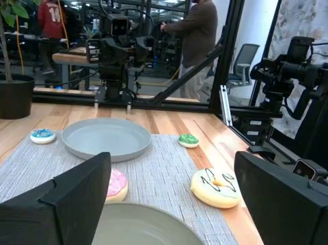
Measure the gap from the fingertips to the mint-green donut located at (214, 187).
26.4 centimeters
